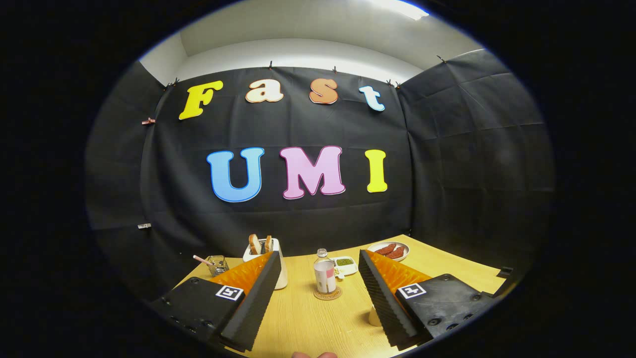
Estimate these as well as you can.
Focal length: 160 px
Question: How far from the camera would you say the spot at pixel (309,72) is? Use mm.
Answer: ~960 mm

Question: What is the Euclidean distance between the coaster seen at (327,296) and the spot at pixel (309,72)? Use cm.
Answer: ~144.4 cm

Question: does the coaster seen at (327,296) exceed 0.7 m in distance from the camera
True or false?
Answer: false

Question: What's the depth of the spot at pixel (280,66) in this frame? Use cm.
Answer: ~91.7 cm

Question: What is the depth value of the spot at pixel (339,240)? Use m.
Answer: ~0.889 m

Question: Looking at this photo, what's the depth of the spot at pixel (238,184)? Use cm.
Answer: ~75.9 cm

